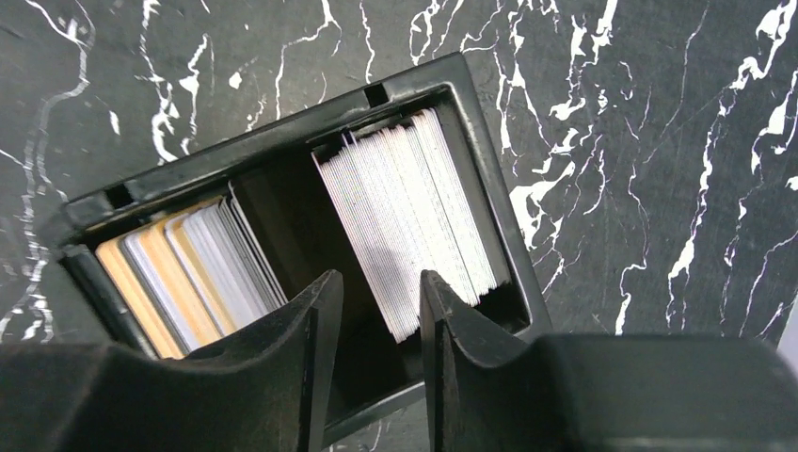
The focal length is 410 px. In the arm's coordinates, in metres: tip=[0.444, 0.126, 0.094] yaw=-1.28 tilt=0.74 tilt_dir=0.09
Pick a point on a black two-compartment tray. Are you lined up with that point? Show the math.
Black two-compartment tray: pixel (267, 157)
Where the gripper would land, going straight down: (371, 265)
Error right in the image ≈ -0.037 m
Error up in the image ≈ 0.043 m
Image right, in the arm's axes = (cos(yaw), sin(yaw)) = (cos(-1.28), sin(-1.28)) = (0.287, -0.958)
Image up, in the arm's axes = (-sin(yaw), cos(yaw)) = (0.958, 0.287)
Move = error right × image right + error up × image up = -0.037 × (0.287, -0.958) + 0.043 × (0.958, 0.287) = (0.031, 0.048) m
New position = tip + move = (0.444, 0.126) + (0.031, 0.048) = (0.475, 0.174) m
Distance to move = √(0.031² + 0.048²) = 0.057 m
Lined up (within 0.02 m)? 0.057 ≥ 0.02, so no
